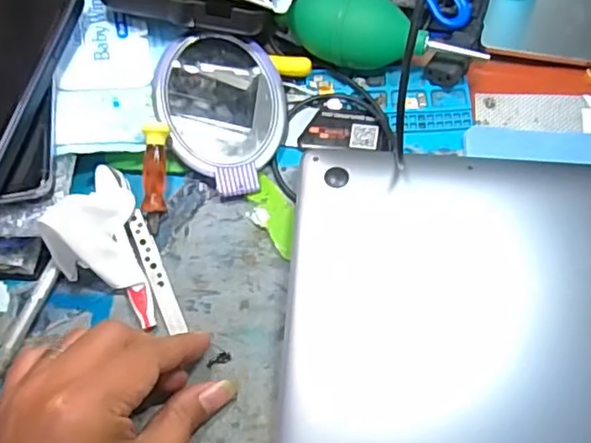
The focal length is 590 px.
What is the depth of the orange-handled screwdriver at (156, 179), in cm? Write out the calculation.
Opposite edges: (156, 122), (154, 235)
Real size across the view ≈ 6.9 cm
Apparent size = sqrt((156 - 154)^2 + (235 - 122)^2) = 113 px
Distance = focal length * real size / apparent size = 590 * 6.9 / 113 = 36.0 cm
